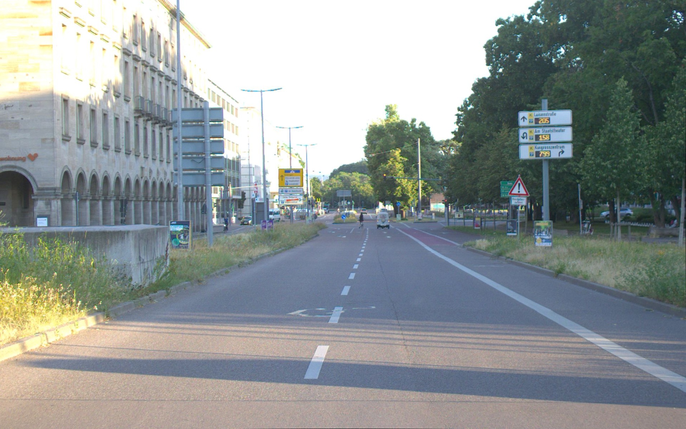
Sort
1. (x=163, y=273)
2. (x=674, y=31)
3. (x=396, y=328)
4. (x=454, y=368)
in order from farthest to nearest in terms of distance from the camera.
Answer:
(x=674, y=31) > (x=163, y=273) > (x=396, y=328) > (x=454, y=368)

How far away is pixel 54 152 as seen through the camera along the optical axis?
68979mm

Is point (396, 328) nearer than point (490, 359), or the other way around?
point (490, 359)

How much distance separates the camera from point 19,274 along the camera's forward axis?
18.6m

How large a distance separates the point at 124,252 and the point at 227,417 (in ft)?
37.1

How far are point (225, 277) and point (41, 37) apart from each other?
143 ft

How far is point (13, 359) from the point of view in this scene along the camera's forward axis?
1194 cm

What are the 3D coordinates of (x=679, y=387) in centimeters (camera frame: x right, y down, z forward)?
(308, 160, 1114)

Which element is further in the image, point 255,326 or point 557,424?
point 255,326

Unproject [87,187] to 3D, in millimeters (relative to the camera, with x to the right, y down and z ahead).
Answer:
(-15075, -1310, 72948)

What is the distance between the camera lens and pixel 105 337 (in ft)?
50.5

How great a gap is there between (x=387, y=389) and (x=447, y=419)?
1.83 meters

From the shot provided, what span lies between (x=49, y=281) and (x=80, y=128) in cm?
5524

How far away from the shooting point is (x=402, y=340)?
1546 centimetres

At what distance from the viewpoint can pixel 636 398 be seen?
34.3 ft

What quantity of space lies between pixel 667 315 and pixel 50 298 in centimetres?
954

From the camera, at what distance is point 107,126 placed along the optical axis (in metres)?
78.7

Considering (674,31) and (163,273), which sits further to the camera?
(674,31)

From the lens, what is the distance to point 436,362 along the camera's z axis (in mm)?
13073

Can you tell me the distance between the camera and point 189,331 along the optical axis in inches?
646

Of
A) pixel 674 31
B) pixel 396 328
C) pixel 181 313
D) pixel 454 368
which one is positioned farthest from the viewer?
pixel 674 31

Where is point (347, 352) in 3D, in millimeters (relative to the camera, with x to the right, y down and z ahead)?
(78, 1615, 13987)

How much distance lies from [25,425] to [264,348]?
565 centimetres
